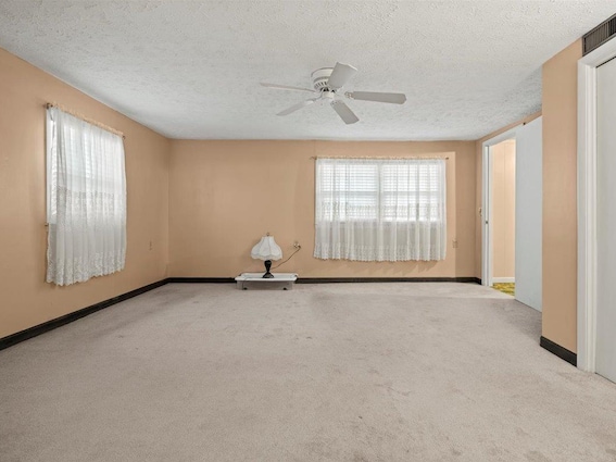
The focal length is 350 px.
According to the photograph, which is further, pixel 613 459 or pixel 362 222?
pixel 362 222

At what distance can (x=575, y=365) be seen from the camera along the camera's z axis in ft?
7.78

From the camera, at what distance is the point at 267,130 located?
524 centimetres

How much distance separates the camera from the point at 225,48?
2.73 m

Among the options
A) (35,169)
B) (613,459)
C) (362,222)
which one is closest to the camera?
(613,459)

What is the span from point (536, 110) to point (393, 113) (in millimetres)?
1671

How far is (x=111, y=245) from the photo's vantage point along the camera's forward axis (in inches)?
166

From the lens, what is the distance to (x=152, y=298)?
15.5ft

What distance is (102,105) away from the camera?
412cm

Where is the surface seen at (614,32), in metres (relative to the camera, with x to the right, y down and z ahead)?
(1.89, -1.23, 2.12)

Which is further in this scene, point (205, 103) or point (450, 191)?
point (450, 191)

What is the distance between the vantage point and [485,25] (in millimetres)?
2341

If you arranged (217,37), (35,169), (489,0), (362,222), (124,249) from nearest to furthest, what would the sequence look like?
(489,0) → (217,37) → (35,169) → (124,249) → (362,222)

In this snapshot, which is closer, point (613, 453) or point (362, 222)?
point (613, 453)

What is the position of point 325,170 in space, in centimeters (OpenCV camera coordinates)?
(29, -100, 580)

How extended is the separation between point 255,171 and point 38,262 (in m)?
3.31

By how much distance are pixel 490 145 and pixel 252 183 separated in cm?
378

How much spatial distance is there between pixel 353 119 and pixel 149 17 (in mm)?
1835

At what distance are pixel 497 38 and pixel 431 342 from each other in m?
2.35

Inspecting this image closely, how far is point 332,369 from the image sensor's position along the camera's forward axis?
2353 millimetres

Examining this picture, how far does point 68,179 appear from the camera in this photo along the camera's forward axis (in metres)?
3.49

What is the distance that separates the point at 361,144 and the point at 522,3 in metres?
3.79

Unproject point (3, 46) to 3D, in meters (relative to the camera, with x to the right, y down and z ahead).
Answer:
(-2.31, -1.41, 2.80)
